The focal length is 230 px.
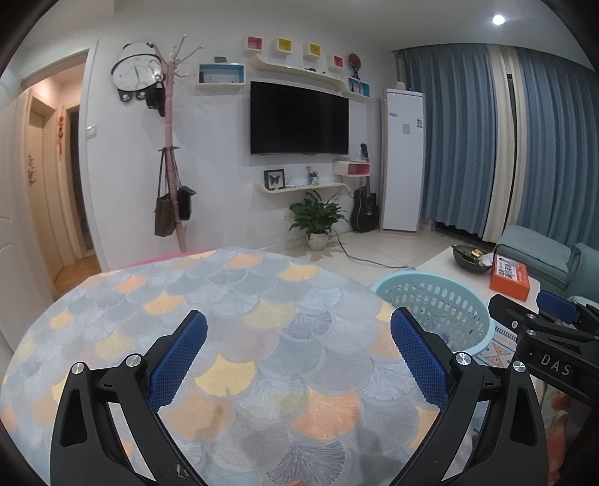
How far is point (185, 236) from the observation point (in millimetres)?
1626

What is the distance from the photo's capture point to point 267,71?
1495mm

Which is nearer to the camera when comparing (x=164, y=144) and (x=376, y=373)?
(x=376, y=373)

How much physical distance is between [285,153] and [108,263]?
5.590ft

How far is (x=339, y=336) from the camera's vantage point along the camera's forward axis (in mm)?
220

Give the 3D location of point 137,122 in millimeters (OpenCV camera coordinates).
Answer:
(-1132, -873, 1127)

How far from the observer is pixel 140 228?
4.588 ft

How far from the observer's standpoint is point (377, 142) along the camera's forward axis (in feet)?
8.194

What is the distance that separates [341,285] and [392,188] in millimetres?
2458

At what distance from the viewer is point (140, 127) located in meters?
1.158

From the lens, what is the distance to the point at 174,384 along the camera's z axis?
0.222 feet

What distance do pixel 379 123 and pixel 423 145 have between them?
63.3 centimetres

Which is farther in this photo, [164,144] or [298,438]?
[164,144]

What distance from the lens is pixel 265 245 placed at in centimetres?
207.0

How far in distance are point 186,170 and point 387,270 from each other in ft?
5.764

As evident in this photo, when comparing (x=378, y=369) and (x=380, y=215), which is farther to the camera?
(x=380, y=215)

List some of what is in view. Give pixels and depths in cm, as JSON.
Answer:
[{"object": "scale-patterned tablecloth", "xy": [224, 298], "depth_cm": 27.7}, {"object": "basket", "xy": [431, 295], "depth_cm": 47.5}]

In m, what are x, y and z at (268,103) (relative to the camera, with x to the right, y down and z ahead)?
(-0.245, -1.154, 1.572)
